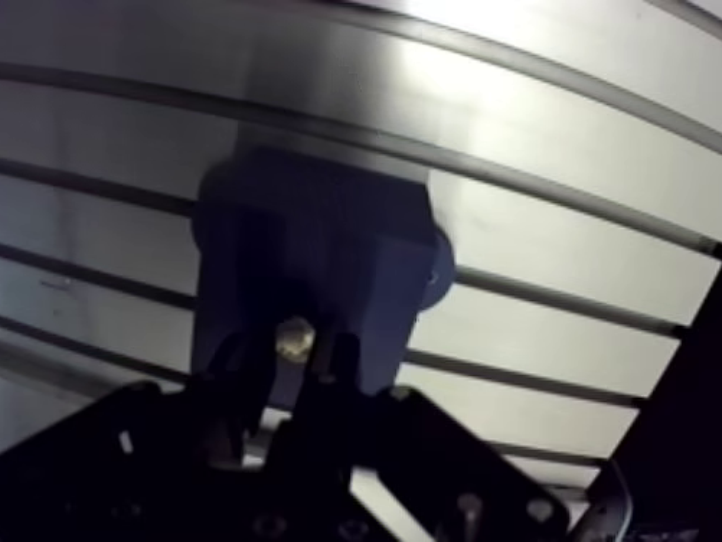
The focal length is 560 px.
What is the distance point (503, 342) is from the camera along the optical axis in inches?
10.55

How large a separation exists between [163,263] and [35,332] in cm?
11.1

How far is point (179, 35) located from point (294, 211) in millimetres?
106

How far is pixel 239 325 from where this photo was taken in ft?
0.593

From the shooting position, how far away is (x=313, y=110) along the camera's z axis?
0.731 ft

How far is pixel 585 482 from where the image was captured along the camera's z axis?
31.2cm

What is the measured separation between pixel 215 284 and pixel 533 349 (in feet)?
0.549

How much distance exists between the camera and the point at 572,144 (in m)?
0.222

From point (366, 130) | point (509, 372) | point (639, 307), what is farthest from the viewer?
point (509, 372)

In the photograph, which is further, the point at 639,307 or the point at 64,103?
the point at 639,307

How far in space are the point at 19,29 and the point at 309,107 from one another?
151mm

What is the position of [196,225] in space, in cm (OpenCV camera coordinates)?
(-7.2, -2.0, 23.6)

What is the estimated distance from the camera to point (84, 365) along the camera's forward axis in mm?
296

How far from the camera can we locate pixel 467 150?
227 mm

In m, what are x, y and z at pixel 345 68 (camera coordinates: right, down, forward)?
(-0.007, -0.082, 0.215)

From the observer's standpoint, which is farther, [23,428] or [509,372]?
[23,428]

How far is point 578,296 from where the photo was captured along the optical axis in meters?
0.263

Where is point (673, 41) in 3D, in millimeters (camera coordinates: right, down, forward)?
(133, -101, 196)

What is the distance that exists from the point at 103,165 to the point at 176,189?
0.131 feet

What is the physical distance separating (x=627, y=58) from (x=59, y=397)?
35.1cm

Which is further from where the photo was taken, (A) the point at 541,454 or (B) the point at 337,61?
(A) the point at 541,454

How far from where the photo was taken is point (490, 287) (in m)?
0.260

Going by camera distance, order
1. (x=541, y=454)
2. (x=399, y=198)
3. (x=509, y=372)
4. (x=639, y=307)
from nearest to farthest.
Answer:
(x=399, y=198) → (x=639, y=307) → (x=509, y=372) → (x=541, y=454)
